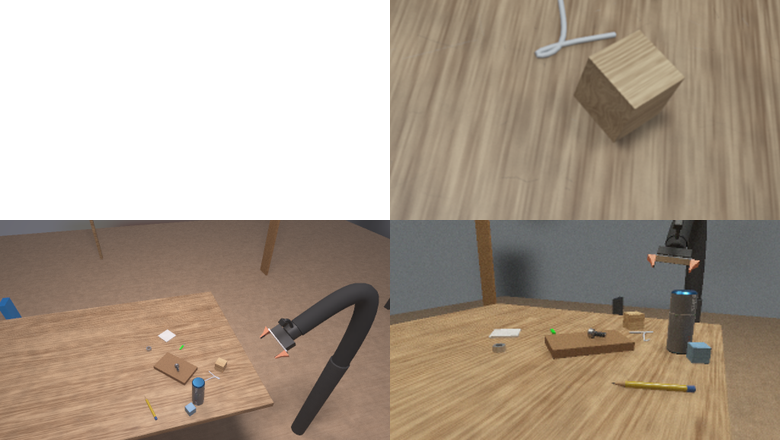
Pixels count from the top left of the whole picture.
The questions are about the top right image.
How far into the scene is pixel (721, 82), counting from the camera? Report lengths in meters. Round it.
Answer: 0.40 meters
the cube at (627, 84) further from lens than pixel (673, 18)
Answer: nope
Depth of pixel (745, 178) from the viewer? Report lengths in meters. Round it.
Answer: 0.36 meters
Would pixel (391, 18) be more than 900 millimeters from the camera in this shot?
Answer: nope
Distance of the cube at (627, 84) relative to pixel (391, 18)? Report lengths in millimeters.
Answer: 179 millimeters
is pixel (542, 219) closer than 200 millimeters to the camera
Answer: nope
